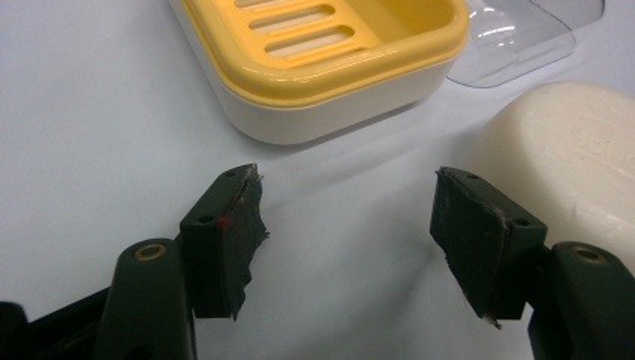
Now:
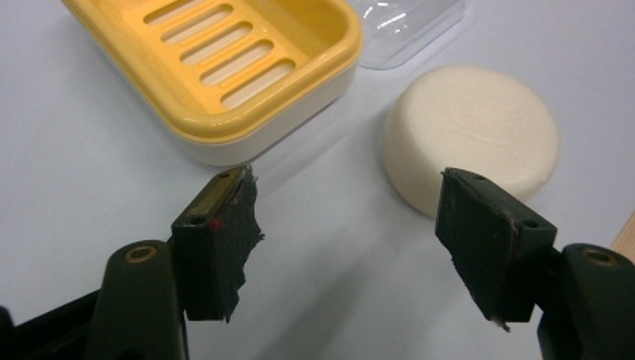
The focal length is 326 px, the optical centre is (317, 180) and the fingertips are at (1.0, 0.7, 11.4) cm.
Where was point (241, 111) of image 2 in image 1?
[310, 73]
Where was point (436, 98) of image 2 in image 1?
[561, 112]
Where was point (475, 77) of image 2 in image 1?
[614, 99]
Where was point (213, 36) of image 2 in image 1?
[289, 12]
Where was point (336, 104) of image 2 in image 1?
[413, 110]
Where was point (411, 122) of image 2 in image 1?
[525, 132]
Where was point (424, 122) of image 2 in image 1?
[544, 136]
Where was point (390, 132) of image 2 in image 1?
[485, 144]
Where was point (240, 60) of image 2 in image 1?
[312, 42]
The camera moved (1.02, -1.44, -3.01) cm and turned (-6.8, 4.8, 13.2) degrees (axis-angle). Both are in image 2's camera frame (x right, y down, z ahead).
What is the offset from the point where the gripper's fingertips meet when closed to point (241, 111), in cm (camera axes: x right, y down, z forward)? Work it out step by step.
Match in image 1: (310, 73)
Lens distortion: small
Without the rotation = (310, 73) rotated by (6.8, -4.8, -13.2) degrees = (251, 35)
Disparity in y = 35 − 111 = -76 px
Pixels from centre = 35 − 180 = -145 px
Depth = (focal length × move down − pixels from centre × move ahead) / disparity = (326 × (-1.44) − (-145) × (-3.01)) / (-76) = (-469.44 − 436.45) / (-76) = -905.89 / (-76) = 11.9 cm
Right of the camera = (x − centre x) × depth / focal length = (241 − 317) × 11.9 / 326 = -2.8 cm
Down from the camera = (y − centre y) × depth / focal length = (111 − 180) × 11.9 / 326 = -2.5 cm
Offset = (right, down, depth) − fingertips = (-2.8, -2.5, 11.9) − (1.0, 0.7, 11.4) = (-3.8, -3.2, 0.5) cm
If I closed now, would that point be between the fingertips? no
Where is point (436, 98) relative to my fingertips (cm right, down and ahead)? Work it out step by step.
Match in image 1: (561, 112)
Lens distortion: small
Without the rotation = (561, 112) rotated by (6.8, -4.8, -13.2) degrees = (504, 25)
Disparity in y = 25 − 98 = -73 px
Pixels from centre = 25 − 180 = -155 px
Depth = (focal length × move down − pixels from centre × move ahead) / disparity = (326 × (-1.44) − (-155) × (-3.01)) / (-73) = (-469.44 − 466.55) / (-73) = -935.99 / (-73) = 12.8 cm
Right of the camera = (x − centre x) × depth / focal length = (436 − 317) × 12.8 / 326 = 4.7 cm
Down from the camera = (y − centre y) × depth / focal length = (98 − 180) × 12.8 / 326 = -3.2 cm
Offset = (right, down, depth) − fingertips = (4.7, -3.2, 12.8) − (1.0, 0.7, 11.4) = (3.7, -3.9, 1.4) cm
If I closed now, would that point be between the fingertips? no
